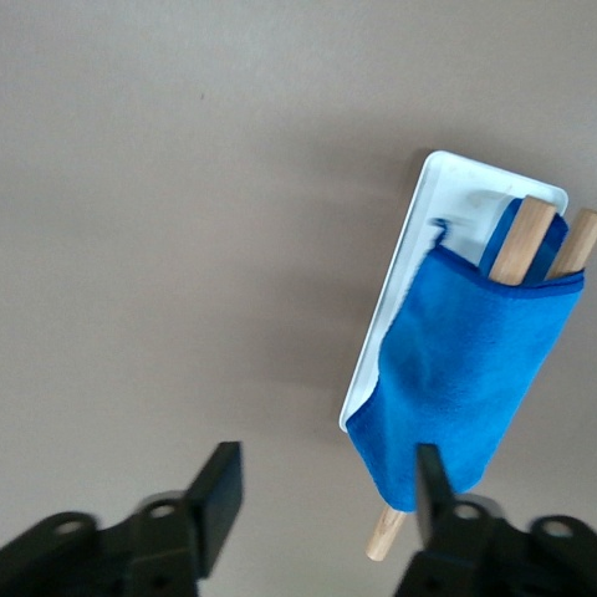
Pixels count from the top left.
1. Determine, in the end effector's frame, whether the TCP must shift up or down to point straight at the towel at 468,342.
up
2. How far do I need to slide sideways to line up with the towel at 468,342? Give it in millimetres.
right: 68
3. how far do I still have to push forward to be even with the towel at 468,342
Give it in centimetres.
9.2
